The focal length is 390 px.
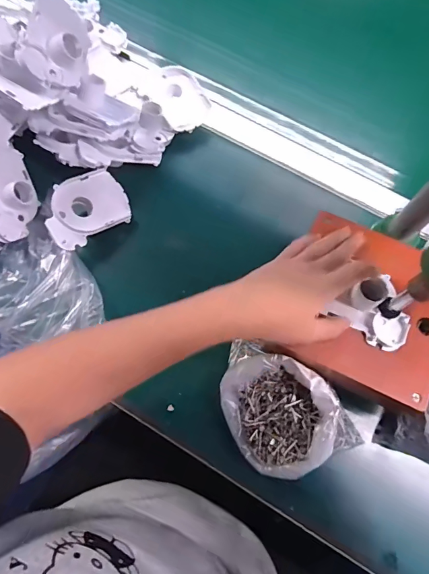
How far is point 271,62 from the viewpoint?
0.858 m

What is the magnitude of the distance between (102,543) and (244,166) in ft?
1.356

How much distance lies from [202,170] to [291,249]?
18.7cm

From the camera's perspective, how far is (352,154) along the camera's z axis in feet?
1.711

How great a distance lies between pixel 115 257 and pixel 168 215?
8.1 cm

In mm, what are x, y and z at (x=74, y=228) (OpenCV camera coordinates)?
(-155, -65, 431)

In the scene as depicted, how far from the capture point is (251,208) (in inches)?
18.49

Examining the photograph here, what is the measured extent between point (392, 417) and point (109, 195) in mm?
391

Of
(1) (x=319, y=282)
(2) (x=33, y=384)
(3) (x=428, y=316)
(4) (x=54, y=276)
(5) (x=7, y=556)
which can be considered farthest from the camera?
(4) (x=54, y=276)

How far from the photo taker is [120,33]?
0.539 meters

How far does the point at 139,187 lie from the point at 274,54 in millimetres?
585

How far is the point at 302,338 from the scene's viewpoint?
326 mm

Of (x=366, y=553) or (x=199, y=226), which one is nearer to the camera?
(x=366, y=553)

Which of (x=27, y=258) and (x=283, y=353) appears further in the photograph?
(x=27, y=258)

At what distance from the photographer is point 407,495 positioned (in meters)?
0.376

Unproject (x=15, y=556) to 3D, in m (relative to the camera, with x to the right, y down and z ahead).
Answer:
(-0.119, 0.160, 0.229)

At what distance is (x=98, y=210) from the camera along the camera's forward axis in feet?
1.477

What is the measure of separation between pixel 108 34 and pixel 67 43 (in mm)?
171

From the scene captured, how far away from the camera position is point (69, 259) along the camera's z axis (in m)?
0.435

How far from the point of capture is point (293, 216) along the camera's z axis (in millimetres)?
464

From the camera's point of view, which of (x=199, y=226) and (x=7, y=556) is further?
(x=199, y=226)

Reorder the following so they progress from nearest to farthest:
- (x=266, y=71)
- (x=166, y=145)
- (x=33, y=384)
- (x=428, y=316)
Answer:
(x=33, y=384) → (x=428, y=316) → (x=166, y=145) → (x=266, y=71)

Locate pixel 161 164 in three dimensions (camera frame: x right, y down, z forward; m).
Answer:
(-0.065, -0.149, 0.477)
